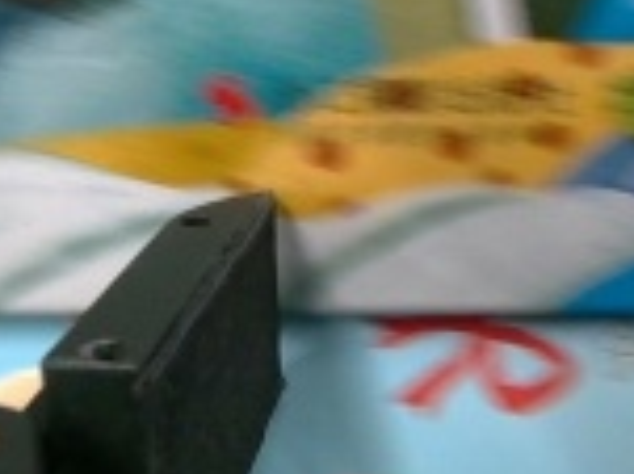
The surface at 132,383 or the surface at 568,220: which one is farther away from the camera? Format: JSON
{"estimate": "surface at 568,220"}
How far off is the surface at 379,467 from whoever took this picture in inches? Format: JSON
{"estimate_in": 4.0}
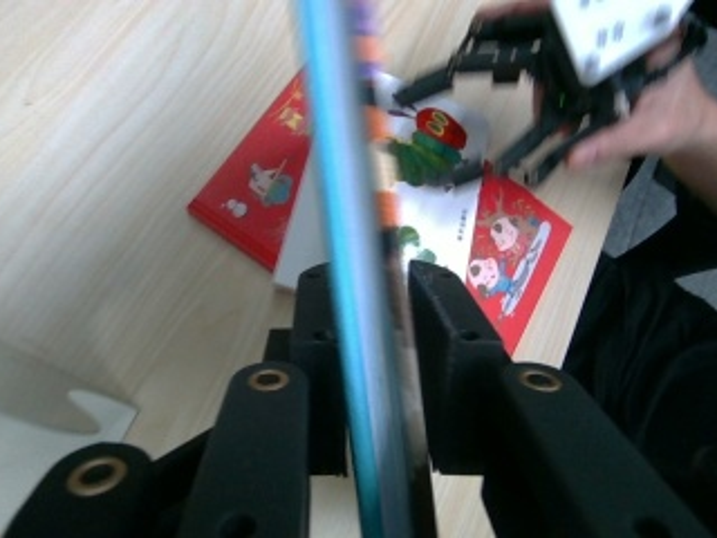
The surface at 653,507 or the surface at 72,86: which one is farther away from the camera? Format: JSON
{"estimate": "surface at 72,86"}
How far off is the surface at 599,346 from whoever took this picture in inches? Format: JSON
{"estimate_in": 18.9}
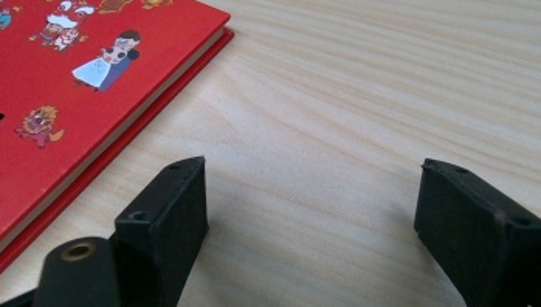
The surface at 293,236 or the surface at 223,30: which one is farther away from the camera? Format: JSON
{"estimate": "surface at 223,30"}
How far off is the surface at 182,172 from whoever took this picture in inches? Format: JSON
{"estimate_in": 3.2}
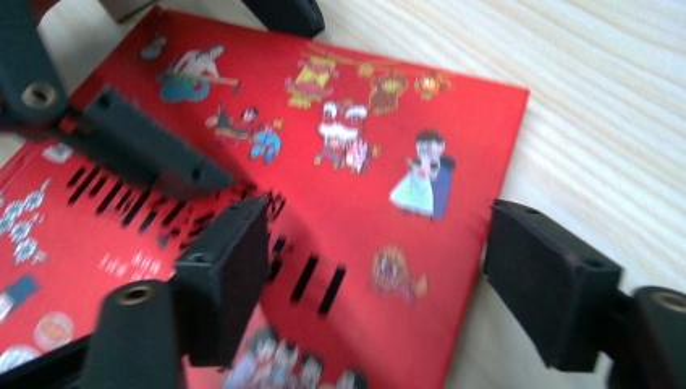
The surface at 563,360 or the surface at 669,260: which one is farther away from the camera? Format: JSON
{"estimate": "surface at 669,260"}
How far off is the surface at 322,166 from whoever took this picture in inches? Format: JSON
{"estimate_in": 4.7}
